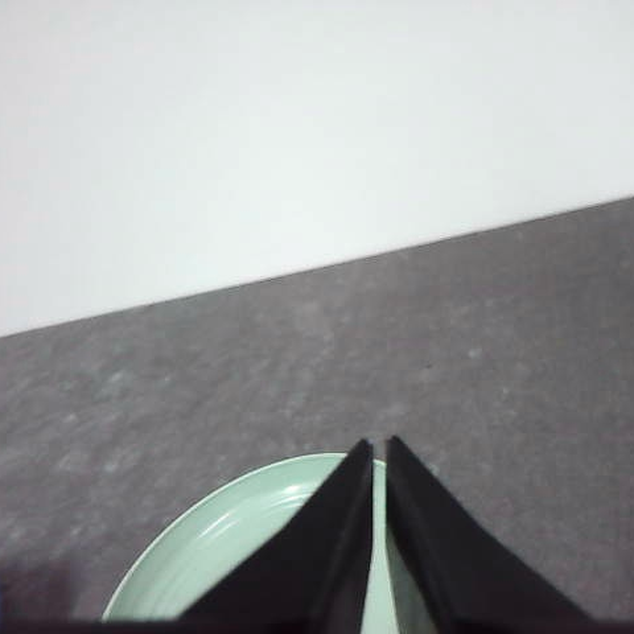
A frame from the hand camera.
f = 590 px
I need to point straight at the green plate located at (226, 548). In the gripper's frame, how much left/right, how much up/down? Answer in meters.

Go 0.097 m left and 0.207 m down.

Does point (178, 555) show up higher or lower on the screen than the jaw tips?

Point (178, 555) is lower in the frame.

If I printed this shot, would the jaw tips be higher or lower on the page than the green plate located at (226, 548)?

The jaw tips are higher in the shot.

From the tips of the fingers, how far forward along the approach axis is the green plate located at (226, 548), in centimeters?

20.0 cm from the fingertips.

